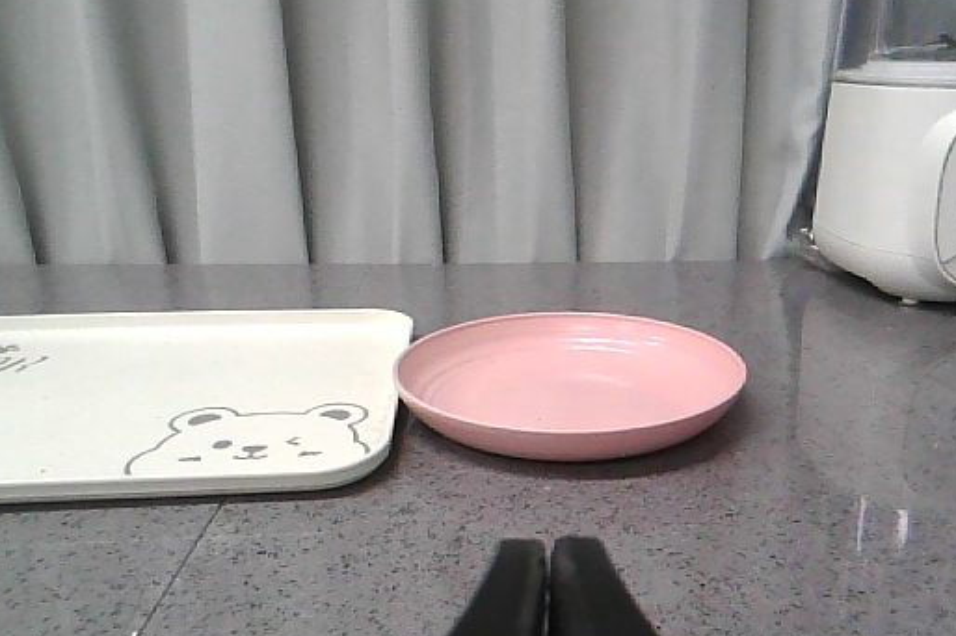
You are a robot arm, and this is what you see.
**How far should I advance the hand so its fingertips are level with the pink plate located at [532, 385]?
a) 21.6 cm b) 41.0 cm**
b

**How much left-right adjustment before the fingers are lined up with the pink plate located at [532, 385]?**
0.6 cm left.

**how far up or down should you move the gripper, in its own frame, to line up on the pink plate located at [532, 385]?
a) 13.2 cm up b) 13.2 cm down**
b

